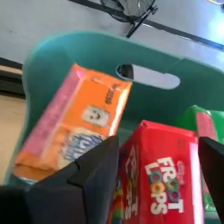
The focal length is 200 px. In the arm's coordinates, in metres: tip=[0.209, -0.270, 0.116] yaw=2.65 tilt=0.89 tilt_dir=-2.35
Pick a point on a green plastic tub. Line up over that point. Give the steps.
Green plastic tub: pixel (69, 46)
Where the gripper would land: (161, 145)
Error right in the picture ≈ -0.059 m
Error up in the picture ≈ 0.072 m
Picture right, in the arm's axes = (cos(yaw), sin(yaw)) = (cos(2.65), sin(2.65)) = (-0.882, 0.472)
Picture up, in the arm's axes = (-sin(yaw), cos(yaw)) = (-0.472, -0.882)
Move = error right × picture right + error up × picture up = -0.059 × (-0.882, 0.472) + 0.072 × (-0.472, -0.882) = (0.018, -0.091) m
New position = tip + move = (0.209, -0.270) + (0.018, -0.091) = (0.227, -0.361) m
Distance to move = √(0.018² + (-0.091)²) = 0.093 m
Already lined up (within 0.02 m)? 0.093 ≥ 0.02, so no
